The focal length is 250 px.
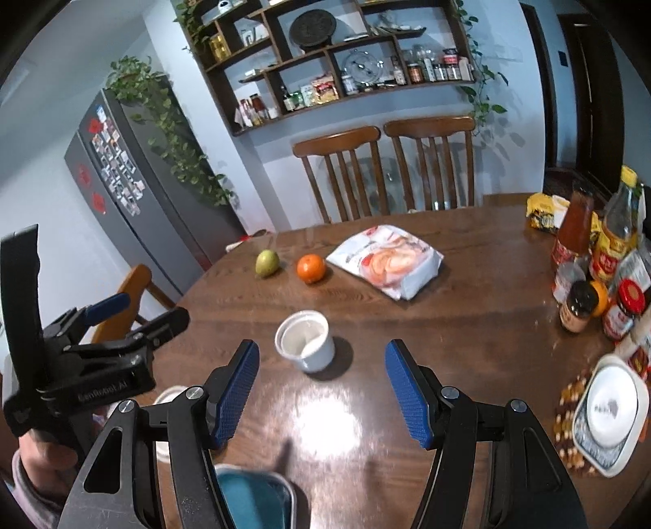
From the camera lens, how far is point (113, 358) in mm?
100

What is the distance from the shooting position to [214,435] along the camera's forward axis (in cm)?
6.4

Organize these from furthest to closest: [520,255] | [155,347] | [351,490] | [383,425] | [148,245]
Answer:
[148,245]
[520,255]
[383,425]
[351,490]
[155,347]

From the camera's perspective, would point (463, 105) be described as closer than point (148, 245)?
Yes

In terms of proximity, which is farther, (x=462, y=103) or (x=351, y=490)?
(x=462, y=103)

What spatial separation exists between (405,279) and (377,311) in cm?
7.6

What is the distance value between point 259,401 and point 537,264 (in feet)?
1.872

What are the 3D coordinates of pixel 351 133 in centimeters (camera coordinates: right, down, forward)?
(12.8, -66.4, 100.7)

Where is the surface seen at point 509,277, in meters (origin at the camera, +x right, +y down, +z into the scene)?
(0.341, -0.002, 0.369)

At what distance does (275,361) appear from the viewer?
415mm

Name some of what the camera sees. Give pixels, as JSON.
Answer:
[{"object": "bowl", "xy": [610, 411]}]

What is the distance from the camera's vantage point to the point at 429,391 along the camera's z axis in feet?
0.263

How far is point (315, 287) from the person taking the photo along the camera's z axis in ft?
1.709

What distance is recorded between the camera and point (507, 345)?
29.1 cm

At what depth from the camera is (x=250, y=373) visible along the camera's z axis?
0.108 meters

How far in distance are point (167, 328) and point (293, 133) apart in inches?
54.94

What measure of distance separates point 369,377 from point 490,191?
1392 mm

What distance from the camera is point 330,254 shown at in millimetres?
586
